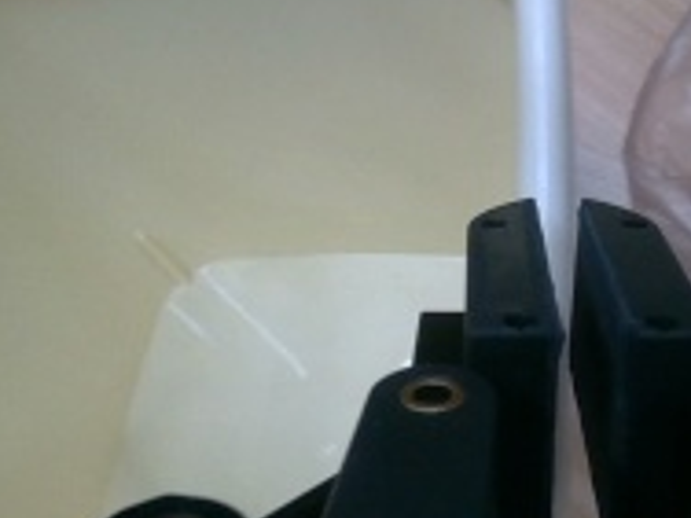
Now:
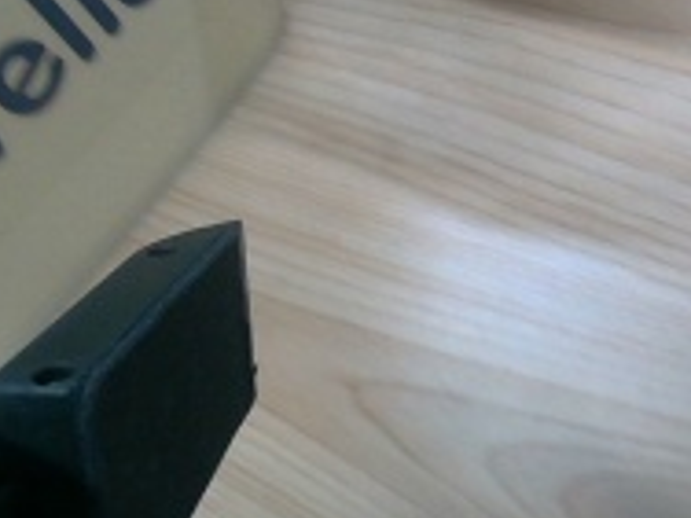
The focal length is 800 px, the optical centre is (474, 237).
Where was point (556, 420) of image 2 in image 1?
out of view
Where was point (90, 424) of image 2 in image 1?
on the gripper
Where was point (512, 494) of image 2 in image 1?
out of view
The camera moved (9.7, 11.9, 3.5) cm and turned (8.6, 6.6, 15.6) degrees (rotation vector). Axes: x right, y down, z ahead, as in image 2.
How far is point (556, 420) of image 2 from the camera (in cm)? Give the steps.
Match in image 1: out of view, so can't triangulate
Depth: about 14.7 cm
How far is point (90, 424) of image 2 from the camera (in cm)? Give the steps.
Match in image 1: it moves with the camera, so can't triangulate
Depth: about 6.4 cm
